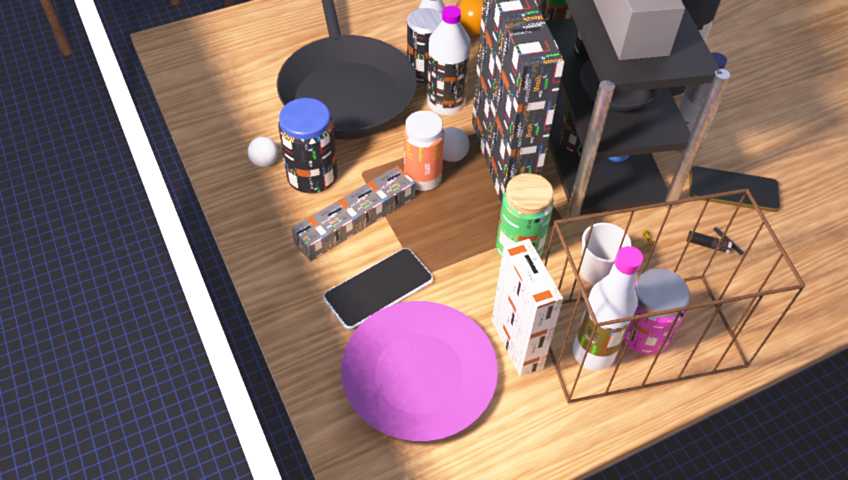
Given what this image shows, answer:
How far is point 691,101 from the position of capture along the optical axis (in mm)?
1315

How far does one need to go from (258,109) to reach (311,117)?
9.47 inches

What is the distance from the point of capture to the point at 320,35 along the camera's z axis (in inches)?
61.40

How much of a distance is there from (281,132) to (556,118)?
0.478 m

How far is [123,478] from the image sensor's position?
174.3 centimetres

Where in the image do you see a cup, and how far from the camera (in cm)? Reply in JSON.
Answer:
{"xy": [602, 248], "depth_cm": 124.1}

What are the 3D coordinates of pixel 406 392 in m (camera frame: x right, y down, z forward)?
(-0.024, 0.206, 1.119)

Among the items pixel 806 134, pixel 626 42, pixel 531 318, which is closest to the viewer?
pixel 531 318

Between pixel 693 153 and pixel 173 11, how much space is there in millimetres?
1969

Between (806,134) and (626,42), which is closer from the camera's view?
(626,42)

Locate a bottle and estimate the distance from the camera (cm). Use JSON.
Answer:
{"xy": [606, 307], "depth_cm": 103.4}

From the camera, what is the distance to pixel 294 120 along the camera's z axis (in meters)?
1.231

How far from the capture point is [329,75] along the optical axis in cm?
148.8

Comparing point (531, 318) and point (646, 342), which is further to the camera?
point (646, 342)

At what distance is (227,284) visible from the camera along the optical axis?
6.689 feet

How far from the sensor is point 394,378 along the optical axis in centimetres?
113.1

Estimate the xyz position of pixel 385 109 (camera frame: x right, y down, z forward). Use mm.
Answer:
(-67, -227, 1440)

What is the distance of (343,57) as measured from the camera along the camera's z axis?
1506 mm

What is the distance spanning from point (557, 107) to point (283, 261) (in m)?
0.548
